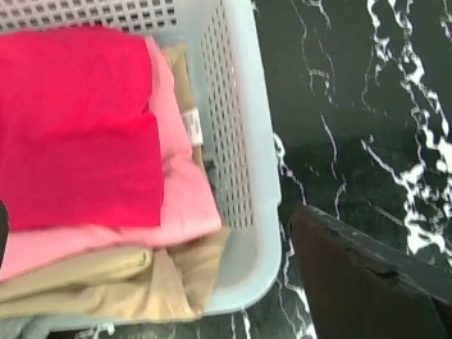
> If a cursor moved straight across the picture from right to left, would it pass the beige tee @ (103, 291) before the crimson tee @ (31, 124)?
yes
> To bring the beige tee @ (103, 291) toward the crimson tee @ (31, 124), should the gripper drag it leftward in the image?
yes
